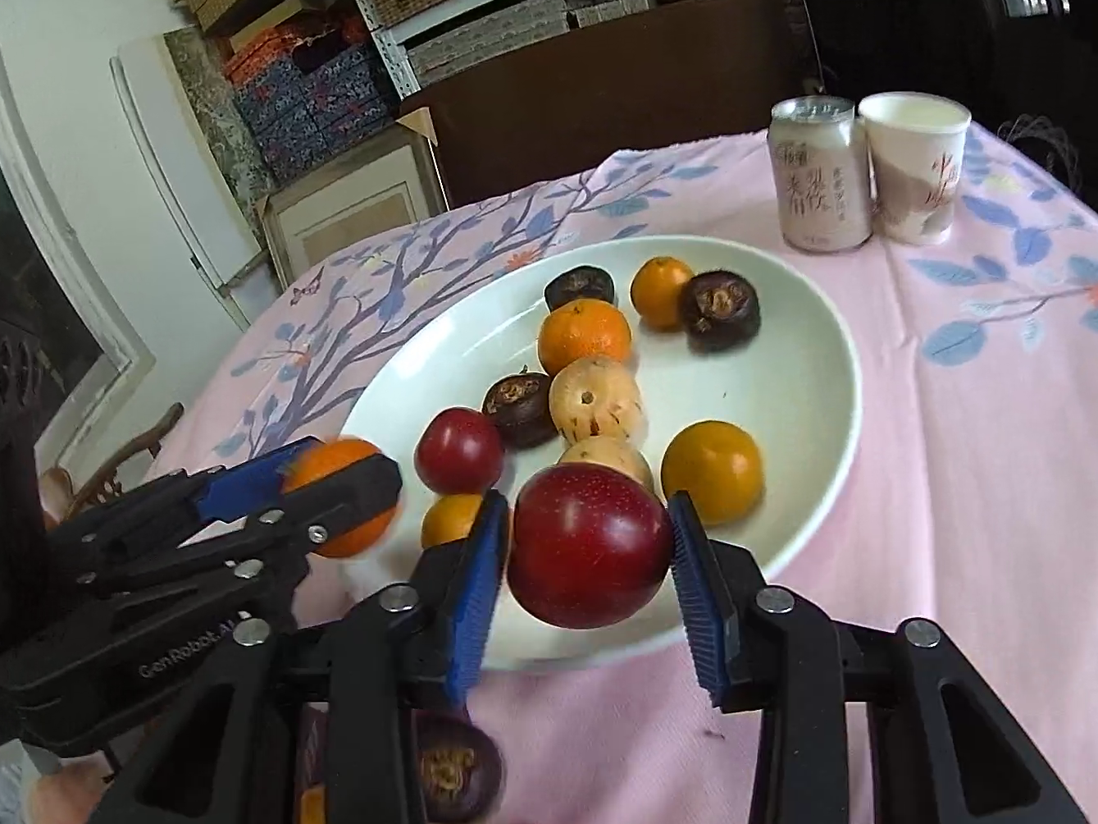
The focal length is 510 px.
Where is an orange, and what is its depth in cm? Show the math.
Pixel: (588, 326)
Opposite edges: (538, 343), (628, 324)
Size in pixels = √((628 - 538)² + (343 - 324)²) = 92 px
Physical size ≈ 4.5 cm
Depth = focal length · physical size / size in pixels = 510 · 4.5 / 92 = 24.9 cm
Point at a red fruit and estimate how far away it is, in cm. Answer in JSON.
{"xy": [593, 537], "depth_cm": 9.8}
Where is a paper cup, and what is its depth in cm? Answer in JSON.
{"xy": [916, 133], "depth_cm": 21.5}
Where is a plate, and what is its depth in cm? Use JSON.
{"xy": [789, 385], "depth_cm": 21.5}
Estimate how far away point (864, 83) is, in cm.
74.7
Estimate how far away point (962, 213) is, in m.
0.266
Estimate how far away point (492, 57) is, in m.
0.955
